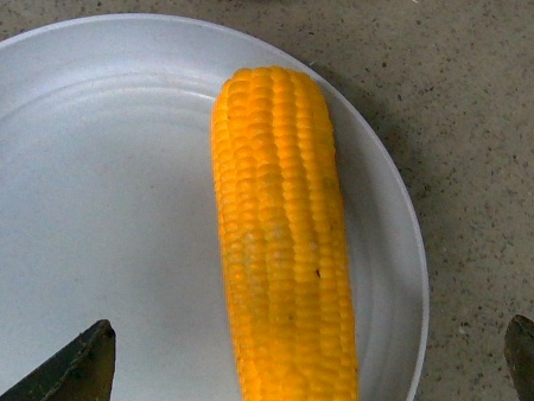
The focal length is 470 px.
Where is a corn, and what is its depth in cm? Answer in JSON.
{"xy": [273, 148], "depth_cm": 17.6}
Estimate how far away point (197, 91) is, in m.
0.22
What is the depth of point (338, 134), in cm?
20.6
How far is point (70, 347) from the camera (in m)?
0.09
